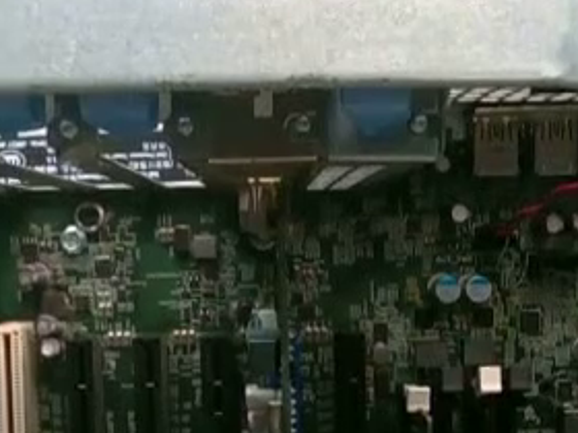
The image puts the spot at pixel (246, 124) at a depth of 0.14m.
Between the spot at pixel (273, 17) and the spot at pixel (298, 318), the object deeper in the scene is the spot at pixel (298, 318).
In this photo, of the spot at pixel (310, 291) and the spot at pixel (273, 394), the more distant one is the spot at pixel (310, 291).
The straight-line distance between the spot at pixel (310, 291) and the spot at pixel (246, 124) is 0.12m.
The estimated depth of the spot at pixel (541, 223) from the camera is 0.25m.
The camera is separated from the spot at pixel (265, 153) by 0.14m.
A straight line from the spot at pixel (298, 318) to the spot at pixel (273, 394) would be 0.06m long.
